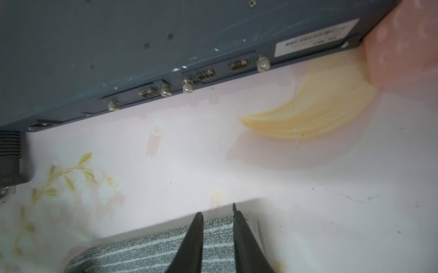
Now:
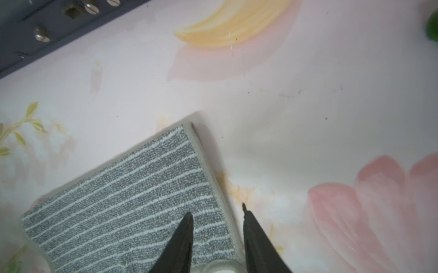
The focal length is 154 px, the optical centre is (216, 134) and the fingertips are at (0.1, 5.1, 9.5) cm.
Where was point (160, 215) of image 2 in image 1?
out of view
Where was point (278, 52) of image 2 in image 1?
[347, 155]
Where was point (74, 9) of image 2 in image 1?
[150, 93]
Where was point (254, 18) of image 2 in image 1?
[322, 118]
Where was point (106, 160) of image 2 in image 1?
[154, 223]
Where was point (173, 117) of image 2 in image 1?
[229, 196]
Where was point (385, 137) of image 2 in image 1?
out of view
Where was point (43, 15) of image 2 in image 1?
[120, 95]
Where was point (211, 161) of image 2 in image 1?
[269, 251]
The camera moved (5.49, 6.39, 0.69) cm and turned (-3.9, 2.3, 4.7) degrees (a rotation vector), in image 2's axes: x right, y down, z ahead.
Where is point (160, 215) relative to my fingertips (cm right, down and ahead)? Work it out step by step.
Same point in image 1: out of view, so can't triangulate
Depth ≈ 16.1 cm
Right of the camera ≈ -5.9 cm
Down from the camera ≈ 7.9 cm
Offset = (right, down, depth) - fingertips = (-5.9, 7.9, 16.1) - (0.1, 5.1, 9.5) = (-6.0, 2.8, 6.6) cm
Is that point where the fingertips would close? no
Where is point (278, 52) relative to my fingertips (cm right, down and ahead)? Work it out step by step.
Same point in image 1: (347, 155)
Lens distortion: small, but non-square pixels can throw off triangulation
Depth ≈ 13.0 cm
Right of the camera ≈ 5.2 cm
Down from the camera ≈ -6.5 cm
Offset = (right, down, depth) - fingertips = (5.2, -6.5, 13.0) - (0.1, 5.1, 9.5) = (5.1, -11.6, 3.5) cm
Is that point where the fingertips would close? no
